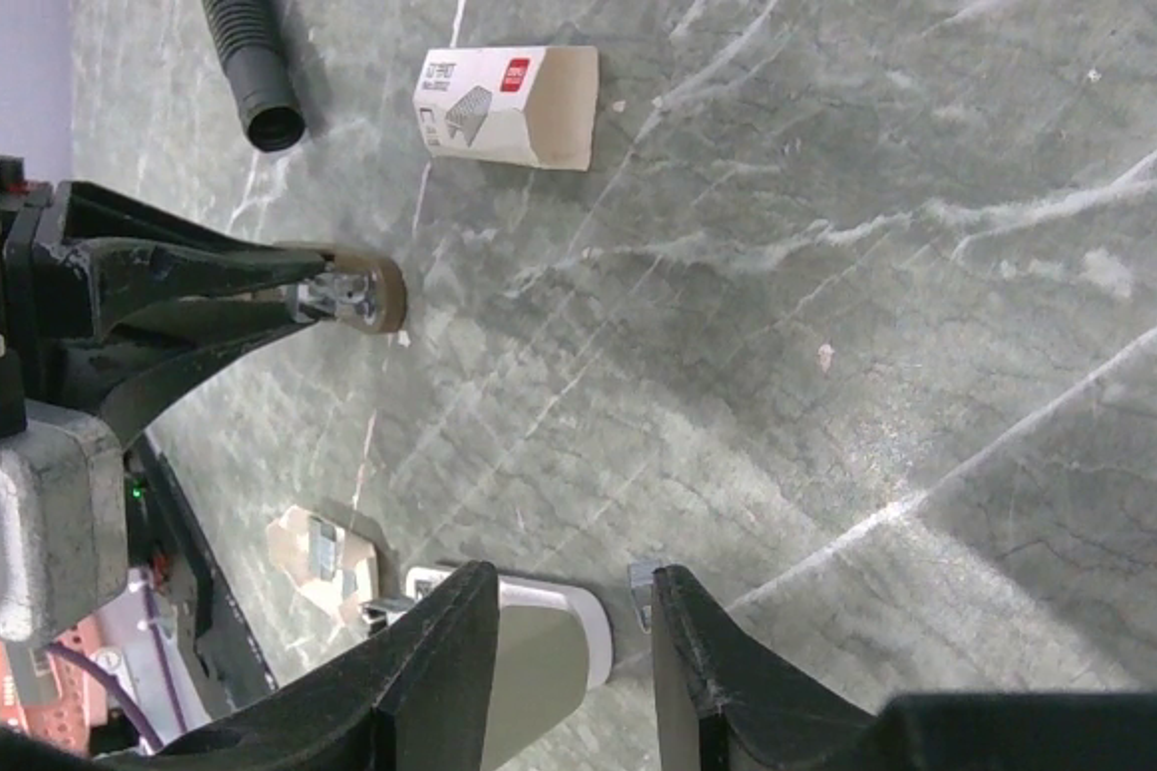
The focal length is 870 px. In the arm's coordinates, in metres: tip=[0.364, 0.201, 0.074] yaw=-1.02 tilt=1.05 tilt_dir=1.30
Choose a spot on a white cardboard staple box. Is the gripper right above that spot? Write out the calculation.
White cardboard staple box: pixel (506, 98)
Spot straight below the gripper: (801, 526)
Offset right in the image ≈ -0.072 m
Offset up in the image ≈ 0.097 m
Image right, in the arm's axes = (cos(yaw), sin(yaw)) = (cos(-1.02), sin(-1.02)) = (0.523, -0.852)
Image up, in the arm's axes = (-sin(yaw), cos(yaw)) = (0.852, 0.523)
Move = offset right · image right + offset up · image up = -0.072 · (0.523, -0.852) + 0.097 · (0.852, 0.523) = (0.045, 0.112) m
Target = tip + move = (0.364, 0.201) + (0.045, 0.112) = (0.409, 0.313) m
Distance to move = √(0.045² + 0.112²) = 0.121 m
Lined up (within 0.02 m)? 0.121 ≥ 0.02, so no
